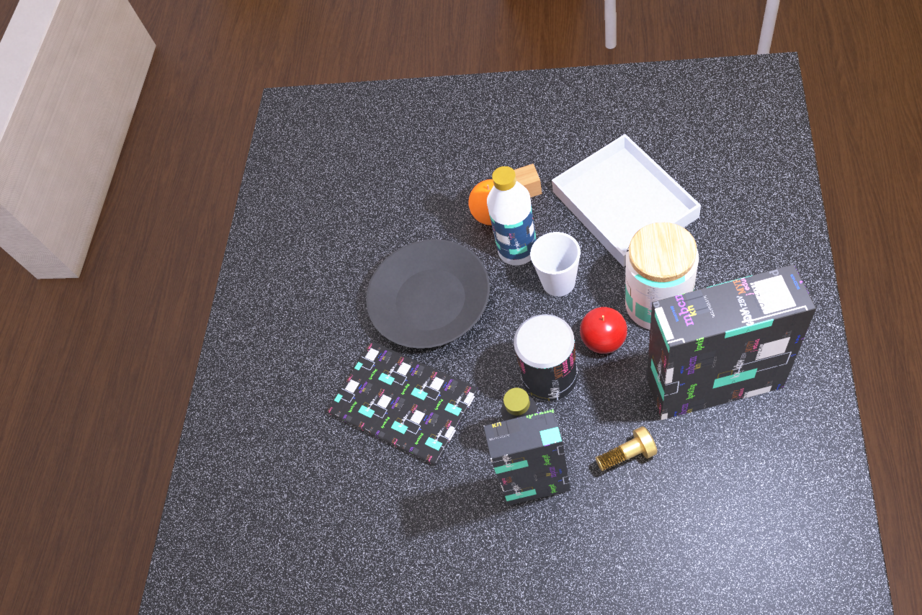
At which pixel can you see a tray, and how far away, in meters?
(623, 195), 1.247 meters

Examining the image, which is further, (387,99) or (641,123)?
(387,99)

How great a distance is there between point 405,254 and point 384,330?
0.127 metres

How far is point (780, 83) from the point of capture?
1306 mm

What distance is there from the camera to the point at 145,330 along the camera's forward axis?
2.011 m

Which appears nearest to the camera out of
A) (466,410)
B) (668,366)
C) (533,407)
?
(668,366)

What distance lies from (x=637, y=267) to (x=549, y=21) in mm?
1463

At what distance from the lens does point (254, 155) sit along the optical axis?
4.626 feet

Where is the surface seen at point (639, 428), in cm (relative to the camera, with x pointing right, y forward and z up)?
(21.9, 104.0, -14.9)

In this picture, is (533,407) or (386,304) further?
(386,304)

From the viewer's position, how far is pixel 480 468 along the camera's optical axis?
42.56 inches

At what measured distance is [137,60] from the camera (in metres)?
2.405

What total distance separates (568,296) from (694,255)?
21.2 centimetres

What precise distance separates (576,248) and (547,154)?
0.238m

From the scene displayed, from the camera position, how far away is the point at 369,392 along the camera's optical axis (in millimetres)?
1149

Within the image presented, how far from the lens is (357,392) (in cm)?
115.2

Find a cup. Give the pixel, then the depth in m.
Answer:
[555,259], 1.187 m

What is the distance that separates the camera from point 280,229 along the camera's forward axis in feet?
4.344

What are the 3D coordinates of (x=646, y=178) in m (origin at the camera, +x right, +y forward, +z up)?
(0.275, 1.256, 0.192)
